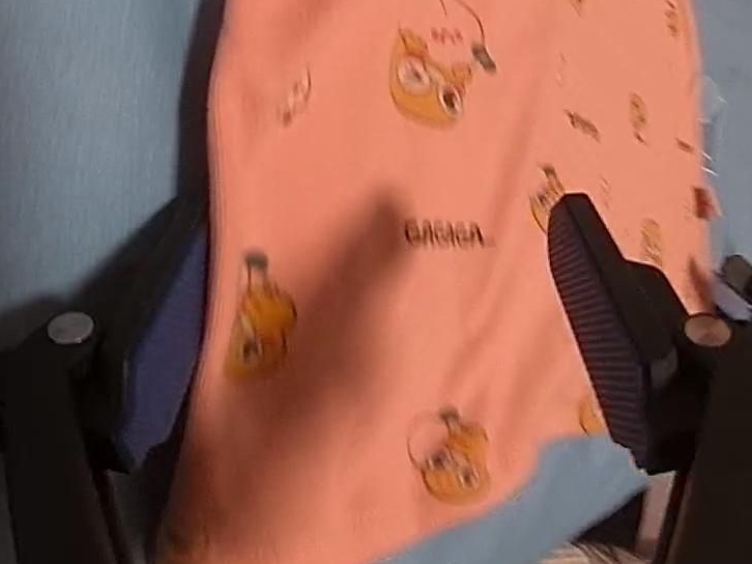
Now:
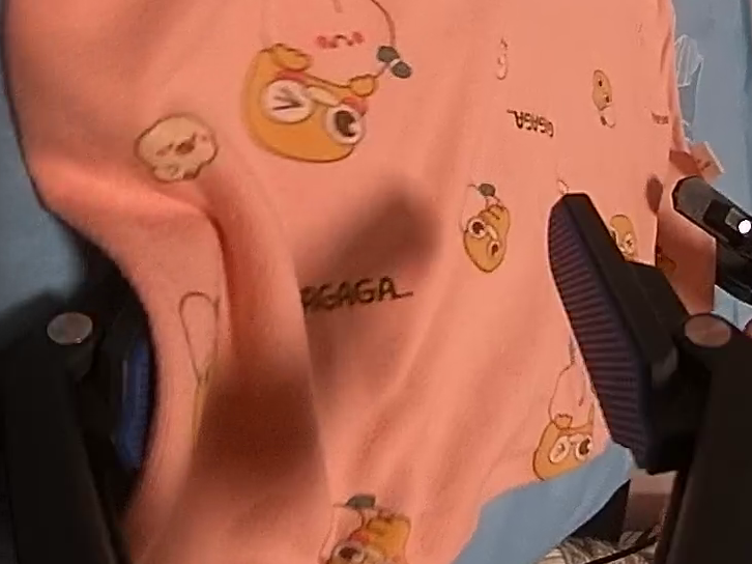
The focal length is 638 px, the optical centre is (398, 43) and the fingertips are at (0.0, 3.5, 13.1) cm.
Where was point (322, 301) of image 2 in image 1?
[432, 234]
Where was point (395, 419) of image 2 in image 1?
[477, 347]
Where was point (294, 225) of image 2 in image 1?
[416, 171]
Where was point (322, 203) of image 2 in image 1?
[434, 158]
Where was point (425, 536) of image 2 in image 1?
[501, 452]
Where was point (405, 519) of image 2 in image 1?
[484, 435]
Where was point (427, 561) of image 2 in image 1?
[503, 475]
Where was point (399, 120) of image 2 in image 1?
[487, 104]
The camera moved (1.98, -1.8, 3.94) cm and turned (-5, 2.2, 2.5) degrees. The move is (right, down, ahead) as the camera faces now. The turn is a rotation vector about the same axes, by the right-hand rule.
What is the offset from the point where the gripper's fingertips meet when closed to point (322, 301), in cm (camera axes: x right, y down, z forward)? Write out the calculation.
Same point in image 1: (432, 234)
Lens distortion: large, but it mostly cancels out here
Without the rotation = (432, 234) rotated by (5, -2.2, -2.5) degrees = (414, 173)
Parallax in y = 173 − 301 = -128 px
Pixels from centre = 173 − 43 = 130 px
Depth = (focal length × move down − pixels from centre × move ahead) ÷ parallax = (638 × (-1.8) − 130 × 3.94) ÷ (-128) = (-1148.4 − 512.2) ÷ (-128) = -1660.6 ÷ (-128) = 13.0 cm
Right of the camera ≈ -1.7 cm
Down from the camera ≈ 5.6 cm
From the fingertips = (right, down, depth) − fingertips = (-1.7, 5.6, 13.0) − (0.0, 3.5, 13.1) = (-1.7, 2.1, -0.1) cm
Between the fingers? no
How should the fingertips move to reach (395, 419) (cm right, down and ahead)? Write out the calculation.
Same point in image 1: (477, 347)
Lens distortion: too large to triangulate
Depth ≈ 12.7 cm
Right of the camera ≈ -0.1 cm
Down from the camera ≈ 8.5 cm
From the fingertips = (right, down, depth) − fingertips = (-0.1, 8.5, 12.7) − (0.0, 3.5, 13.1) = (-0.1, 5.0, -0.4) cm
Between the fingers? no
